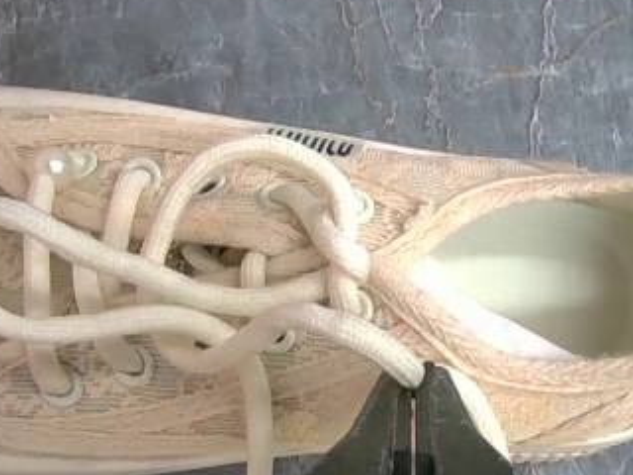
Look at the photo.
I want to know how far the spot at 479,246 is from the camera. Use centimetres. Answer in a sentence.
Relative to the camera, the spot at 479,246 sits at a depth of 19cm.

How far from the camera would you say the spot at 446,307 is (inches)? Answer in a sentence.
Relative to the camera, the spot at 446,307 sits at a depth of 6in.

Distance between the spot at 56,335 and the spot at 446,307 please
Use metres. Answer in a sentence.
The distance from the spot at 56,335 to the spot at 446,307 is 0.07m.

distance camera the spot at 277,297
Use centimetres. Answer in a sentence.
The spot at 277,297 sits 15cm from the camera.

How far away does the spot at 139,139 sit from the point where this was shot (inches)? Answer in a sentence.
Seen from the camera, the spot at 139,139 lies at a depth of 7in.

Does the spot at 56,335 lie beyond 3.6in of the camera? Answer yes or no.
Yes

